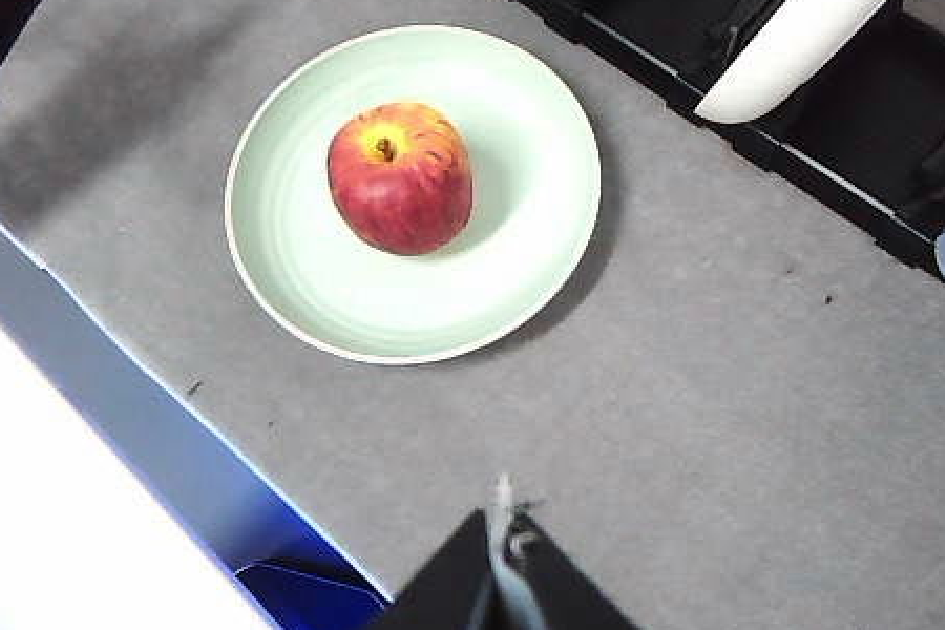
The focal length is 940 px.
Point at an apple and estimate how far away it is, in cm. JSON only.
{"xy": [397, 166], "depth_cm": 45.0}
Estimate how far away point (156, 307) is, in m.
0.514
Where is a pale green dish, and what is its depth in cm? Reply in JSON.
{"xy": [366, 303], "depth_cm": 49.6}
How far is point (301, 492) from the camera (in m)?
0.472
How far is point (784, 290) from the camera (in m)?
0.485
